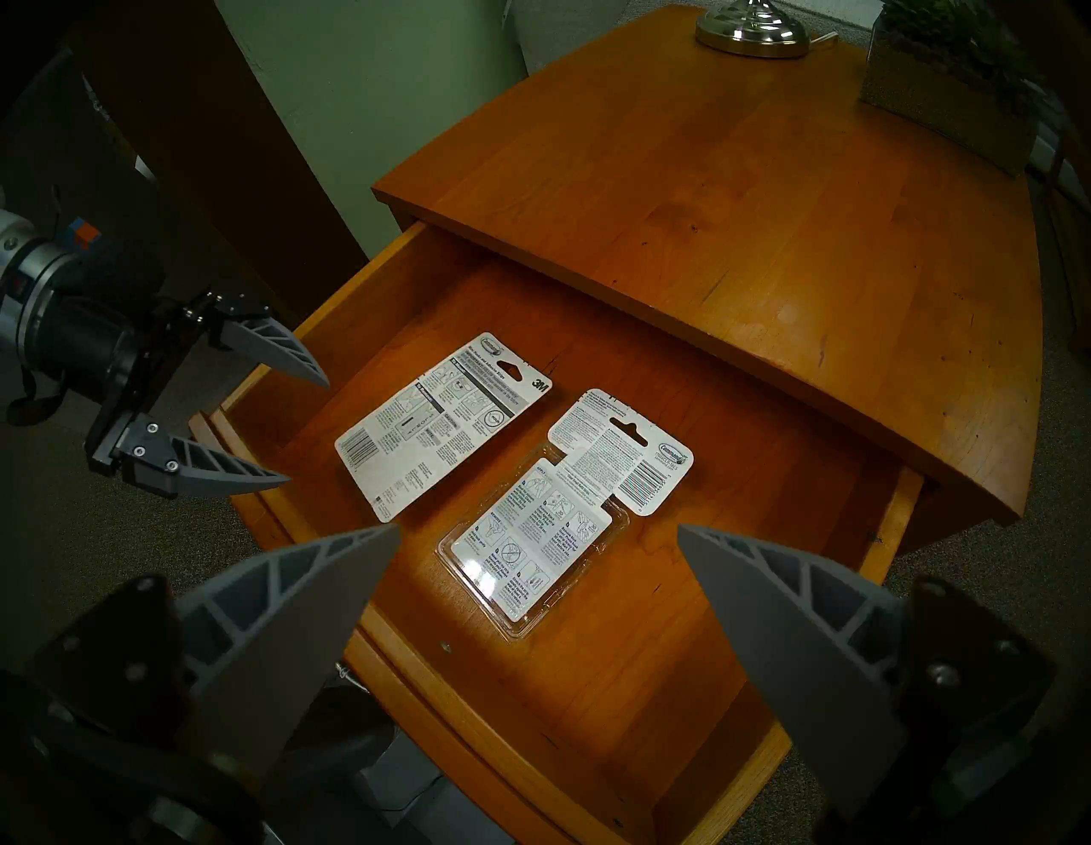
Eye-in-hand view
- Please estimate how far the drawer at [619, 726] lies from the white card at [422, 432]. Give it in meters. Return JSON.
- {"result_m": 0.253}
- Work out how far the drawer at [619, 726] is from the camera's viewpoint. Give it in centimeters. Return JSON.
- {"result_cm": 24.1}
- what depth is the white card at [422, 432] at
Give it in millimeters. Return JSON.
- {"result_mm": 336}
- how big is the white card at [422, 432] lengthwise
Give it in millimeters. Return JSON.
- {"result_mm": 171}
